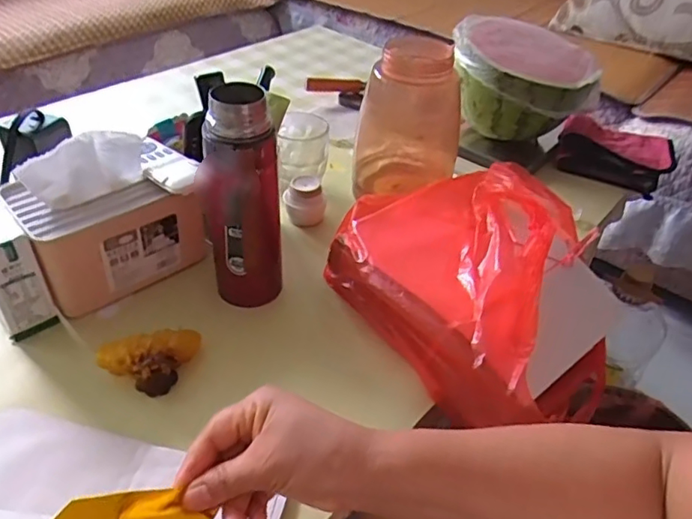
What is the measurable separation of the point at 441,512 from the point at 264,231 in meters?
0.284

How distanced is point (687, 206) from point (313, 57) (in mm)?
802

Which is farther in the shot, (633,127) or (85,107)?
(633,127)

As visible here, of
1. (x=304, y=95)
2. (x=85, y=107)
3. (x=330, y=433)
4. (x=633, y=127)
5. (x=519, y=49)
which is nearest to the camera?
(x=330, y=433)

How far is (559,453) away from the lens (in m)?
0.351

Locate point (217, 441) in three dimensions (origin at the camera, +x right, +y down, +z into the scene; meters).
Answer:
(-0.081, 0.115, 0.351)

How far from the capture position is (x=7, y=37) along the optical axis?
3.945 ft

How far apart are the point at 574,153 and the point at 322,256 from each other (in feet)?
1.394

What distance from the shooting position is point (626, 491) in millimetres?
341

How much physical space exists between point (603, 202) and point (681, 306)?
0.569m

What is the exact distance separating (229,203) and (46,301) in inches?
7.87

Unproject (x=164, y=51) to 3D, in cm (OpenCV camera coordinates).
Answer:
(-46.1, -52.9, 141.1)

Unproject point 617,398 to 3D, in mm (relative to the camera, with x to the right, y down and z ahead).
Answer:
(393, 201, 803)

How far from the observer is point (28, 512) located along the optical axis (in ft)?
1.278

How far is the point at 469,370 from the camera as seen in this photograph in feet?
1.477

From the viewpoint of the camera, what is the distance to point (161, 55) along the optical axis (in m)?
1.411

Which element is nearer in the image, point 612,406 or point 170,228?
point 170,228

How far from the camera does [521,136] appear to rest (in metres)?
0.799

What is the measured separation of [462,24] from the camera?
75.7 centimetres

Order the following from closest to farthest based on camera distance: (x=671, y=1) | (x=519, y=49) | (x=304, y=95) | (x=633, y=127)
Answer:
(x=519, y=49) → (x=304, y=95) → (x=633, y=127) → (x=671, y=1)

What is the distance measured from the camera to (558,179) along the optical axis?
81.0 centimetres

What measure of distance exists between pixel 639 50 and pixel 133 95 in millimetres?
1226

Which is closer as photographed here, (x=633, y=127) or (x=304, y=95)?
(x=304, y=95)
